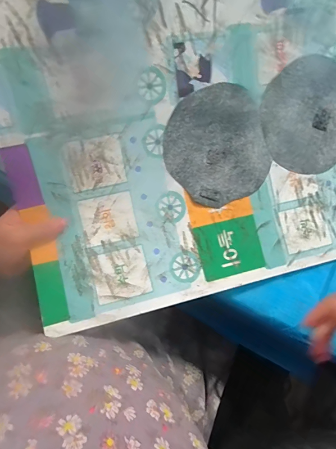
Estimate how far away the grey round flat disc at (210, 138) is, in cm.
41.0
